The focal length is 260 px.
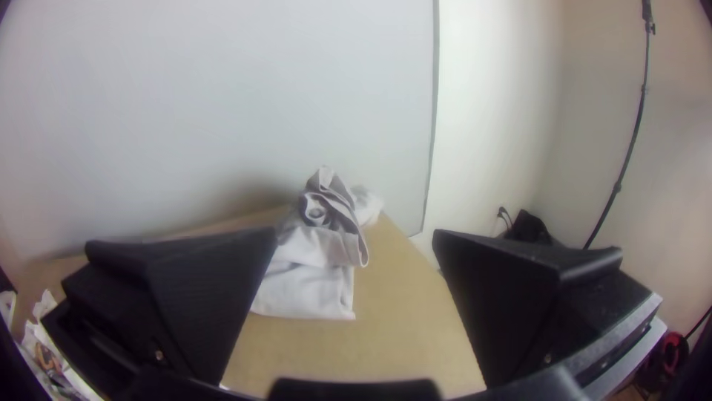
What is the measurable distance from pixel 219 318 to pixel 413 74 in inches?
27.61

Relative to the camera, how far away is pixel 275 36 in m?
0.478

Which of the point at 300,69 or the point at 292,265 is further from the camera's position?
the point at 300,69

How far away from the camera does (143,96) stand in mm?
398

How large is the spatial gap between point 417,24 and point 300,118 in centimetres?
40.4

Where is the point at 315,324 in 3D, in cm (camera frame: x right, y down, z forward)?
(-5.4, 20.5, 29.1)

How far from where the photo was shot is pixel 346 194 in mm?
383

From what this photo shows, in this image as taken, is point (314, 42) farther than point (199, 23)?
Yes

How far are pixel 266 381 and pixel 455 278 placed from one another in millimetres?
287

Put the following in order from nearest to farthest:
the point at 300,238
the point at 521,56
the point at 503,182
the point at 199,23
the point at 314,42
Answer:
the point at 300,238 < the point at 199,23 < the point at 314,42 < the point at 521,56 < the point at 503,182

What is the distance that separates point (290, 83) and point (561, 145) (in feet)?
4.739

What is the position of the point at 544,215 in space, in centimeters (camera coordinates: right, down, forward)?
(120.4, 29.2, 129.6)

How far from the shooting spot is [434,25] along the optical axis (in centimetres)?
61.1

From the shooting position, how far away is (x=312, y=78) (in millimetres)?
558

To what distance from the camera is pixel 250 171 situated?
23.27 inches

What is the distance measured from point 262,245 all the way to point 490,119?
0.975 m

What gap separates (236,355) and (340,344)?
0.141 meters

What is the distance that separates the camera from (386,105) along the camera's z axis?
0.666m

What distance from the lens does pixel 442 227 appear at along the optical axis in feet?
3.373

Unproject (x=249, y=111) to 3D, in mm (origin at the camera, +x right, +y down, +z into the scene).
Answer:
(-241, -133, 529)

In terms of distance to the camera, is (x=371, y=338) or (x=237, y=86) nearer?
(x=371, y=338)

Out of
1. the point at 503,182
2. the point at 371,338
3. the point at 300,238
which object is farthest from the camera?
the point at 503,182

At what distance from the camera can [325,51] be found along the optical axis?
541 mm
